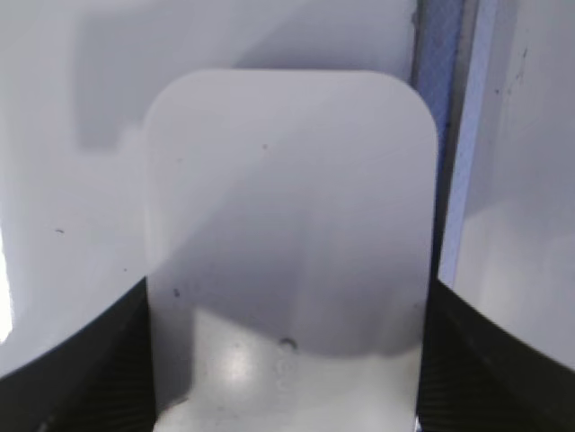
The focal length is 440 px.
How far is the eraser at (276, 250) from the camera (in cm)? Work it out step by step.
True span ≈ 6.2 cm
Edges: (147, 250), (430, 250)
Span in pixels = 430 − 147 = 283 px
Depth = focal length × true span / span in pixels = 440 × 6.2 / 283 = 9.6 cm
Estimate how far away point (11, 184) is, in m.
0.125
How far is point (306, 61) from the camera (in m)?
0.117
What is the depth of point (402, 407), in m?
0.102
